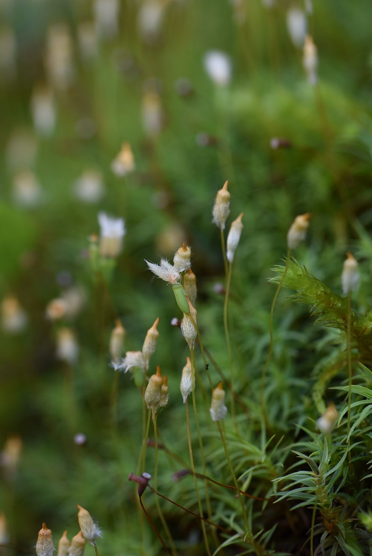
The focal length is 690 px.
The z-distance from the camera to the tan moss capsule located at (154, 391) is 6.6 cm.
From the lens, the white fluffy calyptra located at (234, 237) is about 7.1 cm away.
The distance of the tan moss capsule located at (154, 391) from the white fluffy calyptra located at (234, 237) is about 1.8 cm.
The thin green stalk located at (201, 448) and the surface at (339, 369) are 1.9 cm apart.
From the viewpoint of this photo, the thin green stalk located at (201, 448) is 7.1 cm away.
